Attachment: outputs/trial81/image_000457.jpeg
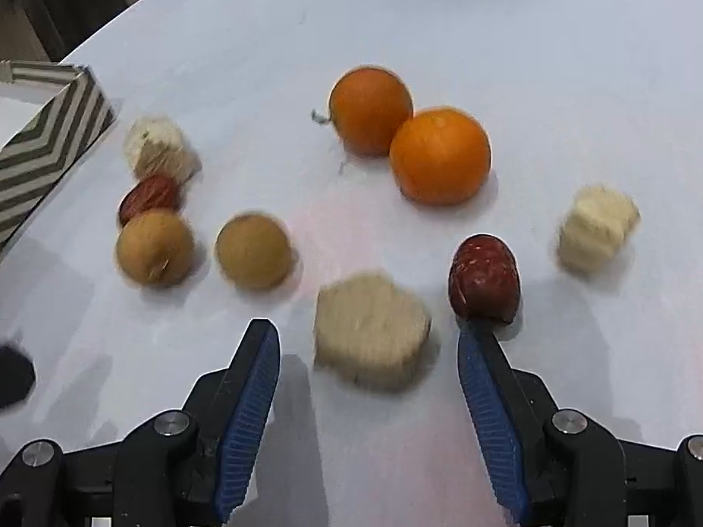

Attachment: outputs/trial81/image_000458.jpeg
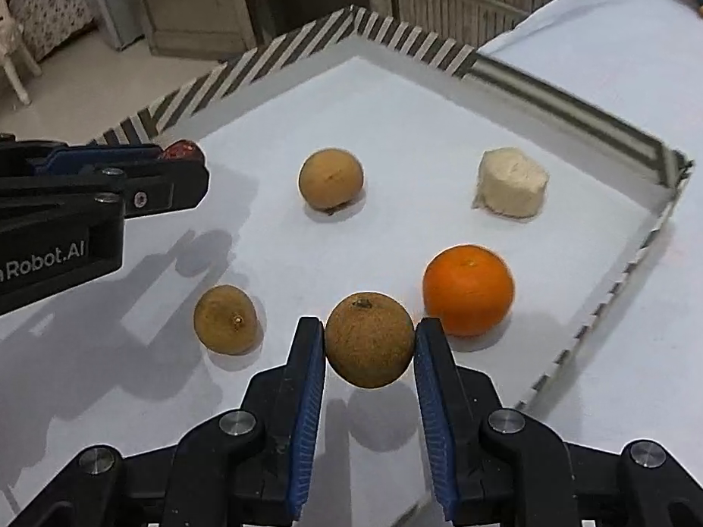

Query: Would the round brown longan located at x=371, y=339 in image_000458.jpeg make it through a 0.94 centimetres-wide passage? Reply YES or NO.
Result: NO.
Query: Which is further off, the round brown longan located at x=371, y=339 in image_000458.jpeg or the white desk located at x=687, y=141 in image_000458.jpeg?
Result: The white desk.
